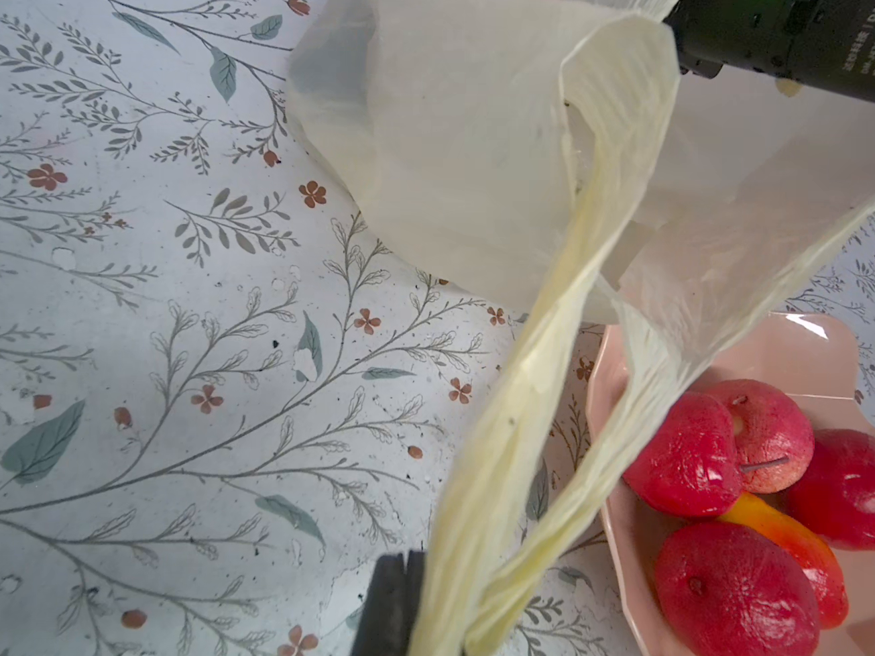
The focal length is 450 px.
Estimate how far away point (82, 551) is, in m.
0.171
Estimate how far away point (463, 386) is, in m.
0.251
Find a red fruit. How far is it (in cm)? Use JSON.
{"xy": [735, 597], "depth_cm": 19.2}
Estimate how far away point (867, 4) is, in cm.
15.9
